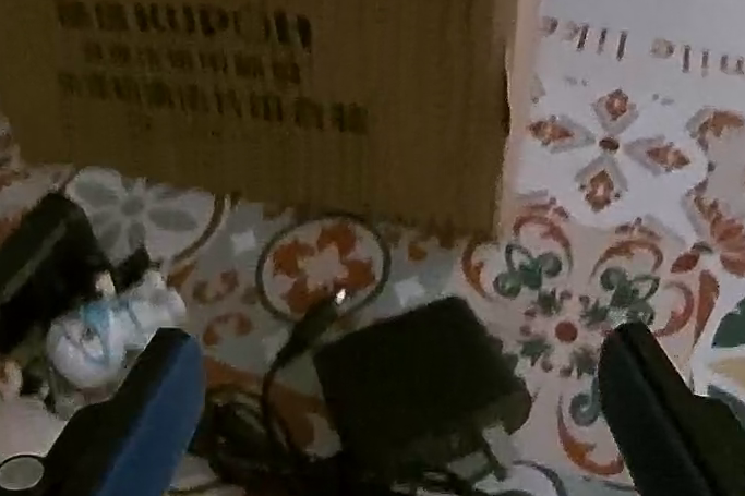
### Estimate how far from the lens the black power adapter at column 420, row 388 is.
177 mm

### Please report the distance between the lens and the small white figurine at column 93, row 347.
198 mm

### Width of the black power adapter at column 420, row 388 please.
51 mm

